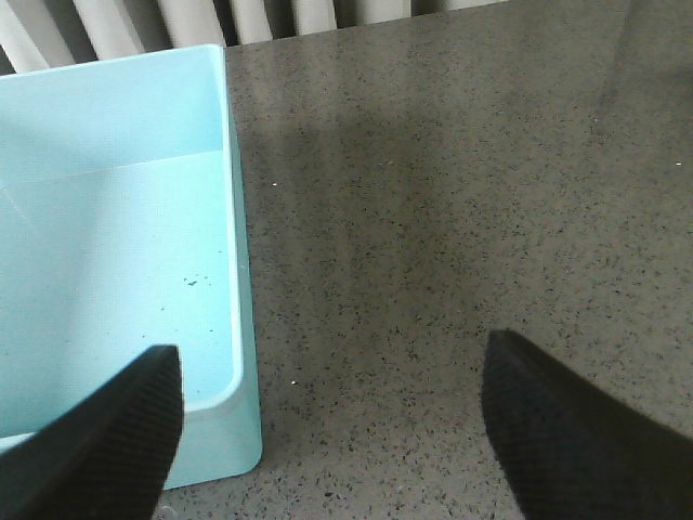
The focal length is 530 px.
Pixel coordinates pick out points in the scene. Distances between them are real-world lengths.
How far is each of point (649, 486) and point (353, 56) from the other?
0.592 metres

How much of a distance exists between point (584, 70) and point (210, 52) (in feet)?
1.218

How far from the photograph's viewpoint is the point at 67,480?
68 mm

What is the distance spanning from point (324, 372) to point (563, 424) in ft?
0.893

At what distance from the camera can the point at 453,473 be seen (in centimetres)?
29.4

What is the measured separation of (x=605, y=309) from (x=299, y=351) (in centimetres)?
20.6

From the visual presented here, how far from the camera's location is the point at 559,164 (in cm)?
45.6

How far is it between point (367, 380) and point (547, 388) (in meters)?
0.259

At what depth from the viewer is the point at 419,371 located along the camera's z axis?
0.336 metres

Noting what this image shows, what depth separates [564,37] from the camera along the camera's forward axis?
59.4 centimetres

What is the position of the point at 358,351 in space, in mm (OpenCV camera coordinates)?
(8, 76, 349)

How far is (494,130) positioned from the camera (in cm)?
49.4

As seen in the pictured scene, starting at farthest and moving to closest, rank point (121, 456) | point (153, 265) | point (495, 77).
point (495, 77), point (153, 265), point (121, 456)

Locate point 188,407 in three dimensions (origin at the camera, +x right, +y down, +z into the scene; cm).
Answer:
(-6.5, 7.1, 22.1)

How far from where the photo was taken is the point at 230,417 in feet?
0.777

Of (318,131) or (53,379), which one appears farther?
(318,131)

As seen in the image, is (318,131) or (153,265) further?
(318,131)

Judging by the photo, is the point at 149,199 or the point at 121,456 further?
the point at 149,199

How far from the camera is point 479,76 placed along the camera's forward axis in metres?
0.557

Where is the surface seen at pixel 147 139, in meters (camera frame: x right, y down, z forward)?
(-0.180, -0.087, 0.481)

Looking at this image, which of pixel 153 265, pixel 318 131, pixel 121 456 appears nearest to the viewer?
pixel 121 456

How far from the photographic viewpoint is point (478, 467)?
0.295 m

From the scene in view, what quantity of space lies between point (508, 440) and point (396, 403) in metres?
0.234
